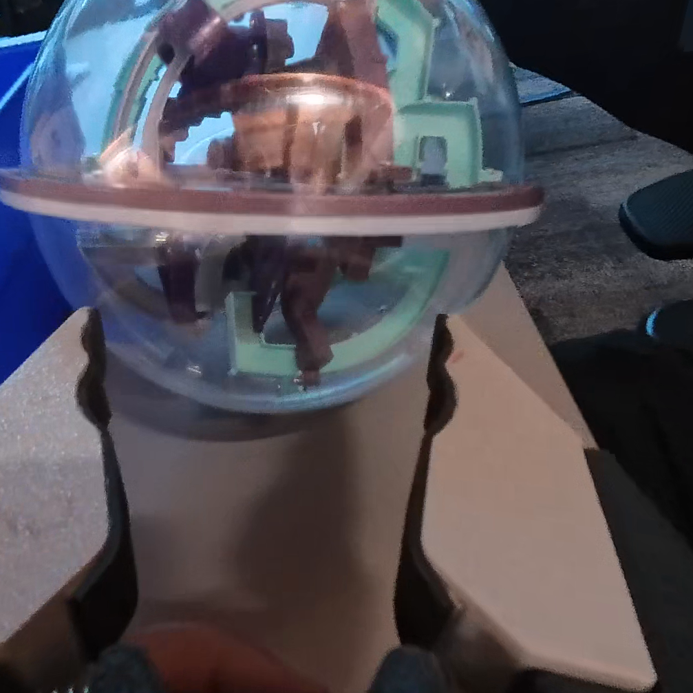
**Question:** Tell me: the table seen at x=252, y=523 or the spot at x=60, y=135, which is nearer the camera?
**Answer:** The spot at x=60, y=135

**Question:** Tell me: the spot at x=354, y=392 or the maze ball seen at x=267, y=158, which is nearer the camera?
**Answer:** The maze ball seen at x=267, y=158

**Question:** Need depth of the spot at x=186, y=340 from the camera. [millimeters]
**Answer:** 130 millimeters

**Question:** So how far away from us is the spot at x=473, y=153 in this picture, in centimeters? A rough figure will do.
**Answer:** 14 centimeters

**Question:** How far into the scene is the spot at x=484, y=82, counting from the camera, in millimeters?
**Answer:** 141 millimeters

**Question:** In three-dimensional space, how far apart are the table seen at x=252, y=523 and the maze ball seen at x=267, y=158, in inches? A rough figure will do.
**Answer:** 5 inches

